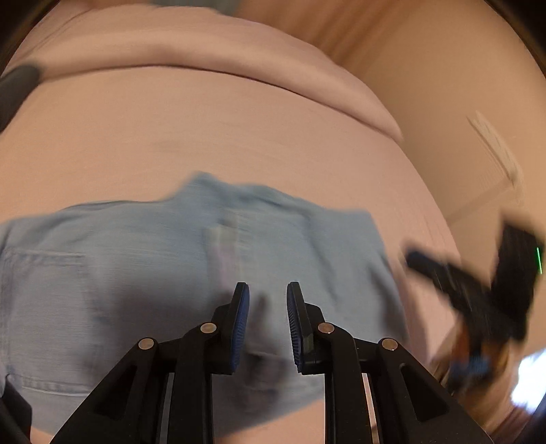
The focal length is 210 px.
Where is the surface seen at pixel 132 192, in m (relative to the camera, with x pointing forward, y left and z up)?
(0.196, 0.145, 0.042)

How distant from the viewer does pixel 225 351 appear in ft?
0.235

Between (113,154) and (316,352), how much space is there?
28.9 cm

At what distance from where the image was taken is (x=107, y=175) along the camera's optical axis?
19.2 cm

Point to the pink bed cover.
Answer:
(205,130)

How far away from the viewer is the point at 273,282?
0.669 ft

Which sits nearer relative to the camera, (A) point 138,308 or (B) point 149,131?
(A) point 138,308

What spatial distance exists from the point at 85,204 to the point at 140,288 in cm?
11.4

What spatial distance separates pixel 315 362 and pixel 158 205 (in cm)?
20.0

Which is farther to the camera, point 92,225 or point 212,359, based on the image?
point 92,225

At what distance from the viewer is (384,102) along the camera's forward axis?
1.034 meters

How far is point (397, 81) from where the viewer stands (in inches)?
35.62

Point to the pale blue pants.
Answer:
(191,273)

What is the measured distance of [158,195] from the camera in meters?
0.208

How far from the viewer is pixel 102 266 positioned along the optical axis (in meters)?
0.143

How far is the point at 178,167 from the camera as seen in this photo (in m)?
0.235

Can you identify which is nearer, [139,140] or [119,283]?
[119,283]

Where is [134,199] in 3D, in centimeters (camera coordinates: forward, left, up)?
(19.4, 13.9, 3.4)

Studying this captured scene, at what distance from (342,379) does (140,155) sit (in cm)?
28.5
